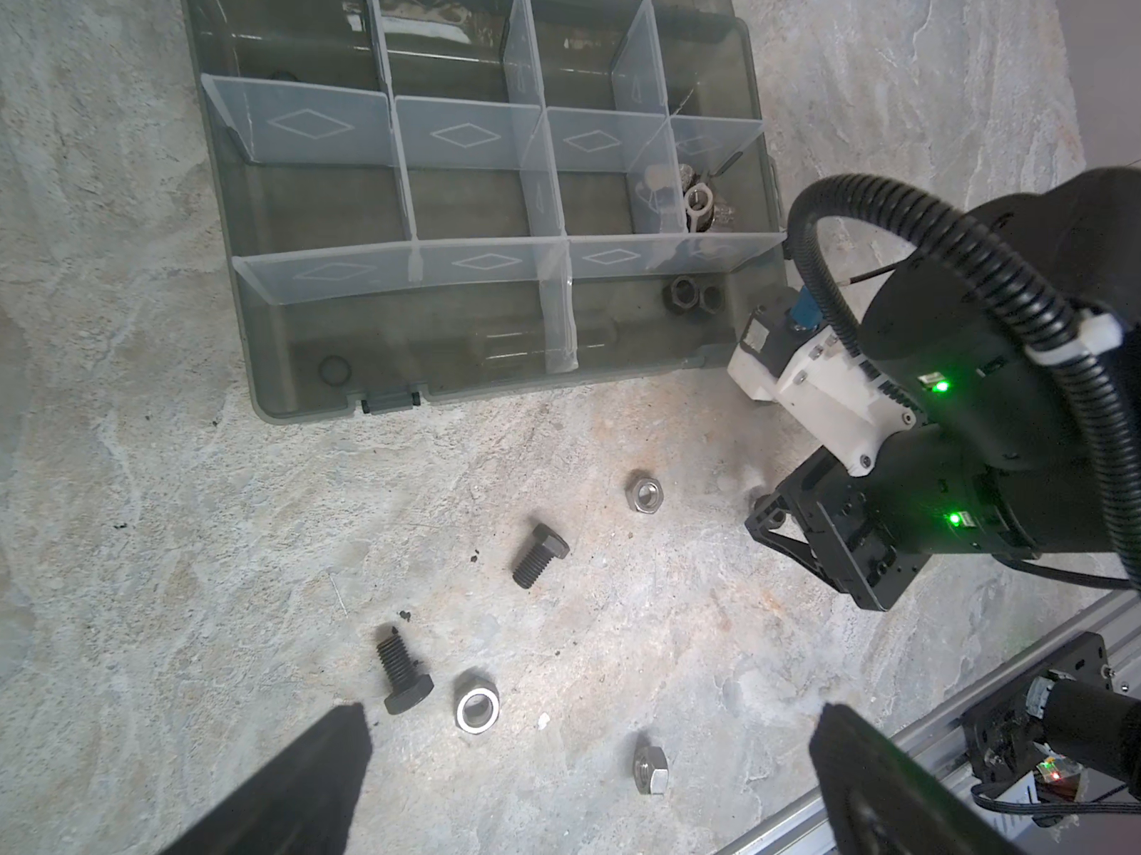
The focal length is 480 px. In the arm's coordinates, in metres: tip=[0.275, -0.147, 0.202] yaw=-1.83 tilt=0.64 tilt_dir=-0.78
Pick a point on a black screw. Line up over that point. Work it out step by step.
Black screw: at (412, 684)
Spot straight below the gripper: (467, 576)
Gap right in the picture ≈ -0.028 m
Gap up in the picture ≈ -0.048 m
Picture right, in the arm's axes = (cos(yaw), sin(yaw)) = (cos(-1.83), sin(-1.83)) = (-0.256, -0.967)
Picture up, in the arm's axes = (-sin(yaw), cos(yaw)) = (0.967, -0.256)
Move = gap right × picture right + gap up × picture up = -0.028 × (-0.256, -0.967) + (-0.048) × (0.967, -0.256) = (-0.039, 0.039) m
New position = tip + move = (0.275, -0.147) + (-0.039, 0.039) = (0.236, -0.108) m
Length of the move = √((-0.039)² + 0.039²) = 0.055 m
Already lined up (within 0.02 m)? 0.055 ≥ 0.02, so no
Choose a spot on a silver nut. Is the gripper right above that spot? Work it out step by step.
Silver nut: at (650, 761)
Spot straight below the gripper: (467, 576)
Gap right in the picture ≈ 0.111 m
Gap up in the picture ≈ -0.109 m
Picture right, in the arm's axes = (cos(yaw), sin(yaw)) = (cos(-1.83), sin(-1.83)) = (-0.256, -0.967)
Picture up, in the arm's axes = (-sin(yaw), cos(yaw)) = (0.967, -0.256)
Move = gap right × picture right + gap up × picture up = 0.111 × (-0.256, -0.967) + (-0.109) × (0.967, -0.256) = (-0.134, -0.079) m
New position = tip + move = (0.275, -0.147) + (-0.134, -0.079) = (0.141, -0.226) m
Length of the move = √((-0.134)² + (-0.079)²) = 0.156 m
Lined up (within 0.02 m)? 0.156 ≥ 0.02, so no
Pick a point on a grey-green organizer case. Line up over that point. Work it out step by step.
Grey-green organizer case: at (451, 152)
Spot straight below the gripper: (467, 576)
Gap right in the picture ≈ -0.016 m
Gap up in the picture ≈ 0.221 m
Picture right, in the arm's axes = (cos(yaw), sin(yaw)) = (cos(-1.83), sin(-1.83)) = (-0.256, -0.967)
Picture up, in the arm's axes = (-sin(yaw), cos(yaw)) = (0.967, -0.256)
Move = gap right × picture right + gap up × picture up = -0.016 × (-0.256, -0.967) + 0.221 × (0.967, -0.256) = (0.218, -0.041) m
New position = tip + move = (0.275, -0.147) + (0.218, -0.041) = (0.493, -0.188) m
Length of the move = √(0.218² + (-0.041)²) = 0.222 m
Already lined up (within 0.02 m)? 0.222 ≥ 0.02, so no
